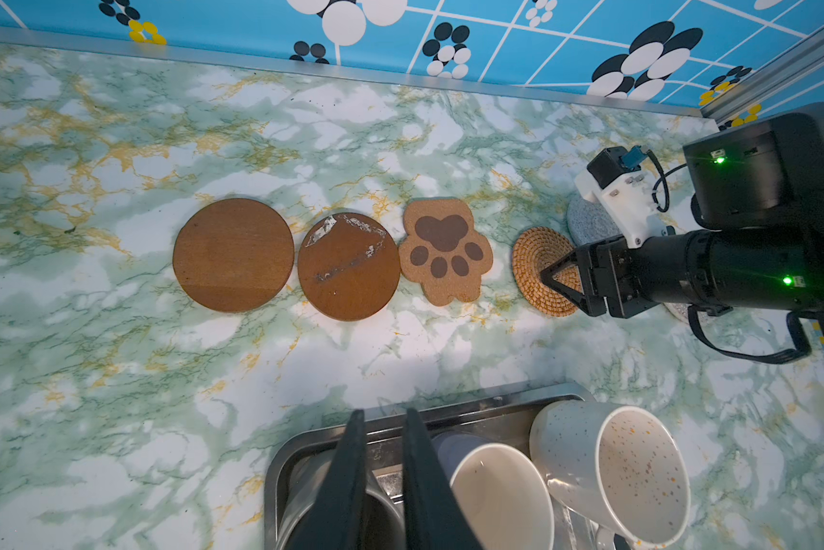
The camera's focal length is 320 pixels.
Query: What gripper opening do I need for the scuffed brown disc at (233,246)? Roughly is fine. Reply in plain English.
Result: The scuffed brown disc at (233,246): about 11 cm.
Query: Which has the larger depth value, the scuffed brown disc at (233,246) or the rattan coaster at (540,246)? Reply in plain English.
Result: The rattan coaster sits farther back.
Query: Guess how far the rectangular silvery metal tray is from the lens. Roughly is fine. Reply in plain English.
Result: 34 cm from the camera.
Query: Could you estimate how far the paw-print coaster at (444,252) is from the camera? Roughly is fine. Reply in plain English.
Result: The paw-print coaster at (444,252) sits about 38 cm away.
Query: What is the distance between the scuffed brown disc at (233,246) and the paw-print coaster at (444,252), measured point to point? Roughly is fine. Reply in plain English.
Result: ~23 cm
